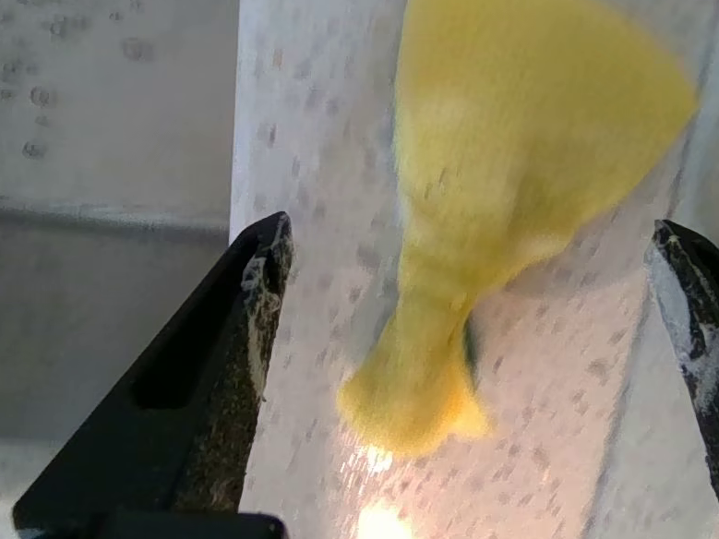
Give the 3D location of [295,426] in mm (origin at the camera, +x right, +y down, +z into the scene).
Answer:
(-17, 44, 167)

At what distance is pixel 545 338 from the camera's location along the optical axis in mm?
157

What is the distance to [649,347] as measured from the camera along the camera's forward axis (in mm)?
150

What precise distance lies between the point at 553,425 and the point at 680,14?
0.355 ft

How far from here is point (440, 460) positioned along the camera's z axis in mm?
164

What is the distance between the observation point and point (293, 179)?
6.06 inches

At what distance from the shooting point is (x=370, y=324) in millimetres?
158

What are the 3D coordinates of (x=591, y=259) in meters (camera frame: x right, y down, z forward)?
(0.061, -0.002, 0.149)

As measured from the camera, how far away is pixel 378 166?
0.148 meters

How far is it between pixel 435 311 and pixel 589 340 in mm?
49

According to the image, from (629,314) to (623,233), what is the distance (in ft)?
0.073

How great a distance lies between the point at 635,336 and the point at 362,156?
86 millimetres

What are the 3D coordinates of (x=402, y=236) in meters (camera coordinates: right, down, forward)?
(0.011, -0.008, 0.150)

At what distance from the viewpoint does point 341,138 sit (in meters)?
0.149

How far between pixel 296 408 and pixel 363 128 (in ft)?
0.255

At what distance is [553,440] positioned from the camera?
15.9 centimetres

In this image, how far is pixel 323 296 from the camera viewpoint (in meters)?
0.160

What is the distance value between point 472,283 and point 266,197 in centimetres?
5.9
